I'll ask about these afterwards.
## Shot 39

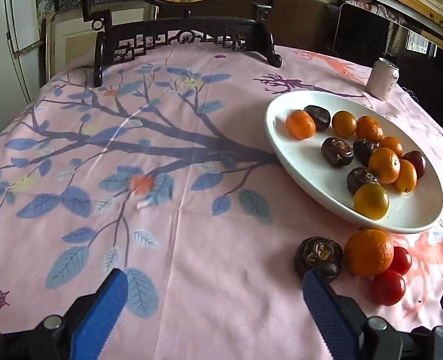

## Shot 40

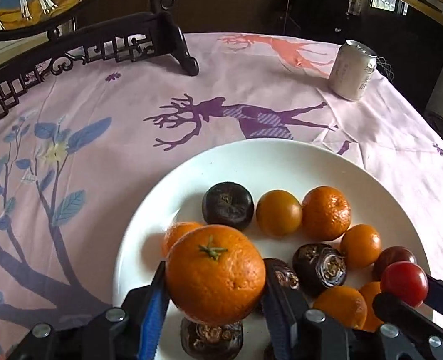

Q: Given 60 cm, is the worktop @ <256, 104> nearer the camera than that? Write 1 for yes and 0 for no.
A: 1
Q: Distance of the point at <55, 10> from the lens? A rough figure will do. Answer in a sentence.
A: The depth is 24 cm.
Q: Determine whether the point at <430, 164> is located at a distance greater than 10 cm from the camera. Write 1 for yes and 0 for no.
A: 1
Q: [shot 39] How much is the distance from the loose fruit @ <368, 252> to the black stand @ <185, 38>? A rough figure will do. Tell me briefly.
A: Best guess: 51 cm.
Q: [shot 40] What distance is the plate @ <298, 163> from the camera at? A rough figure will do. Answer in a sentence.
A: I'd say 23 cm.
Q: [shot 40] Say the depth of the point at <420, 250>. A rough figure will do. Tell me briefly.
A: About 17 cm.
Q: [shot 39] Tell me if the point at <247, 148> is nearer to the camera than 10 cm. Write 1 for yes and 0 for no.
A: 0
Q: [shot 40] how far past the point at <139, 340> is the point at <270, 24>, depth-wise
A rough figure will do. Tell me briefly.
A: 84 cm behind.
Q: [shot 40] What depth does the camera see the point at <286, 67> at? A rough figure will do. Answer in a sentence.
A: I'd estimate 41 cm.
